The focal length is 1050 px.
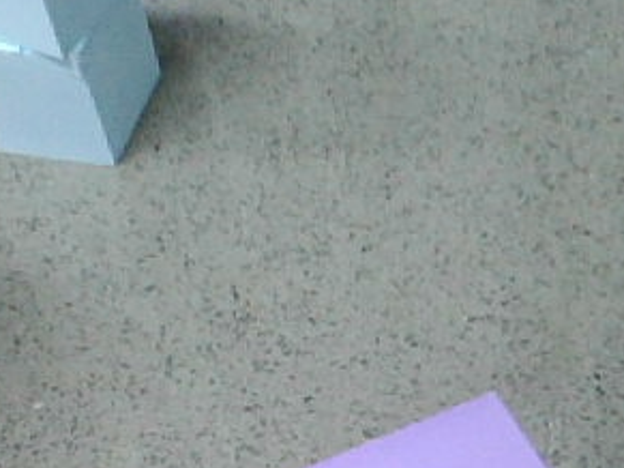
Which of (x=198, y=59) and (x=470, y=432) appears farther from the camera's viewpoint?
(x=198, y=59)

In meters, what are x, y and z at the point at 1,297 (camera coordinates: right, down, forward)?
(-0.123, 0.025, 0.410)

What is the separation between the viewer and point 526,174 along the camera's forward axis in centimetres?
42.4

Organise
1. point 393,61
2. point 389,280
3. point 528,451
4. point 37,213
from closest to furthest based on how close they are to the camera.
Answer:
point 528,451, point 389,280, point 37,213, point 393,61

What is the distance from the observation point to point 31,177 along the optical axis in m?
0.453

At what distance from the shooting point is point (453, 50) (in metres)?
0.478

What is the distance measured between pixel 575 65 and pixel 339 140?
104mm

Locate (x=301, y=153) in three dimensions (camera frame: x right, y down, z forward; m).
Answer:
(-0.005, -0.034, 0.445)

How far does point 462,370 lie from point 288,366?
6.0 centimetres

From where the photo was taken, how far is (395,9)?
0.501m

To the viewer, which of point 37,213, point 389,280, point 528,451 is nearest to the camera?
point 528,451

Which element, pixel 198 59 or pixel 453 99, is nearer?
pixel 453 99

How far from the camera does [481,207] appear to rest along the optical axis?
16.36 inches

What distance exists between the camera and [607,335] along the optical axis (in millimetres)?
372

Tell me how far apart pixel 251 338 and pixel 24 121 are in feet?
0.478

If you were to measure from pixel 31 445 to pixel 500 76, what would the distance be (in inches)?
9.77

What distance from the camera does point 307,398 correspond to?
1.200 ft

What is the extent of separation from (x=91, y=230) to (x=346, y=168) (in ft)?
0.354

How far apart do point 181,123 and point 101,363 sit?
129mm

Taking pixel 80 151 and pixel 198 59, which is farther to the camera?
pixel 198 59

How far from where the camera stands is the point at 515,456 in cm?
27.7

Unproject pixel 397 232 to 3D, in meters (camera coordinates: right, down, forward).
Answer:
(0.033, 0.000, 0.412)

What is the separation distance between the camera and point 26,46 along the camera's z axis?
1.347ft
